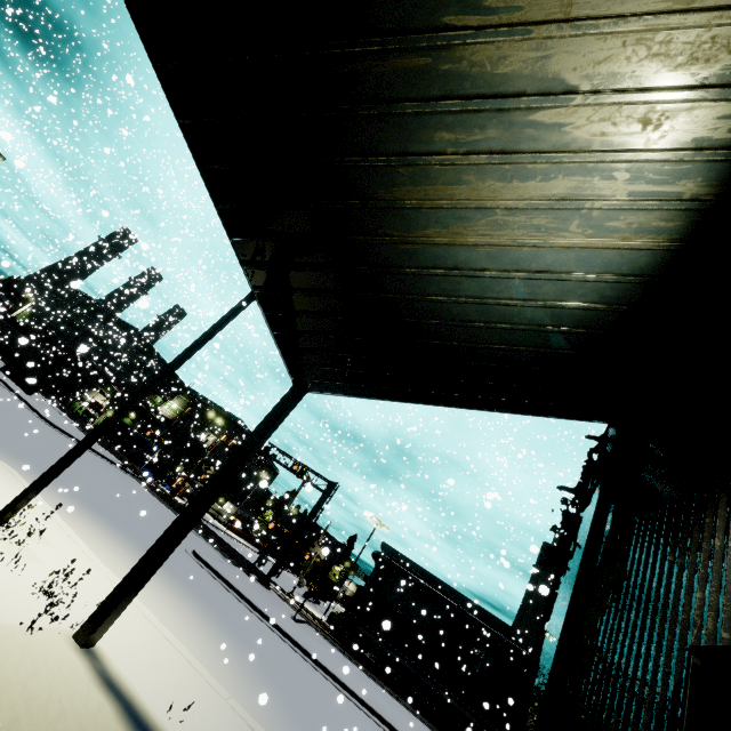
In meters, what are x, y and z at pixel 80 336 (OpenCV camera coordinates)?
(-46.98, -4.80, 60.25)

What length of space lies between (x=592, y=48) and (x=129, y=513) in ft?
74.5

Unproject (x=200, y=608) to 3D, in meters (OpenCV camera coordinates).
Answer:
(-5.53, 8.13, 12.25)

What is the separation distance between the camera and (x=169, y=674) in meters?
6.39

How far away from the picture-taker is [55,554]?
7.48 metres

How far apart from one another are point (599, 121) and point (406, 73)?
180 centimetres

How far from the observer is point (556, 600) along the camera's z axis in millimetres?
5430

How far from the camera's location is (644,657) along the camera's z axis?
3201 millimetres

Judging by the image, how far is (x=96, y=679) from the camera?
495 cm

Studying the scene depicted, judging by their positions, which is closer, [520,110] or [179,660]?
[520,110]

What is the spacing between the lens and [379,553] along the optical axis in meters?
47.6

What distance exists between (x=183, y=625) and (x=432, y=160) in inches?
483

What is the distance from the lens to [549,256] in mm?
4441

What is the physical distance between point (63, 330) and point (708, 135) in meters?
79.5

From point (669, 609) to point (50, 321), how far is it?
83079 millimetres

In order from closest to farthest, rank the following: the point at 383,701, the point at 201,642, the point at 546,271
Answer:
the point at 546,271
the point at 201,642
the point at 383,701

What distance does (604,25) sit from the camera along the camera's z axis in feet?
9.25

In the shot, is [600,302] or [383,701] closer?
[600,302]

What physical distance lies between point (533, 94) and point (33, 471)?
17753 mm

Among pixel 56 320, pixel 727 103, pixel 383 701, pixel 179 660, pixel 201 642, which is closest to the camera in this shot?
pixel 727 103

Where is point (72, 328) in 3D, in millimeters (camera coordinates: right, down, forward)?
(-49421, -6262, 61656)

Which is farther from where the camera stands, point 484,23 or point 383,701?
point 383,701

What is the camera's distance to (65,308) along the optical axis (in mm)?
64688
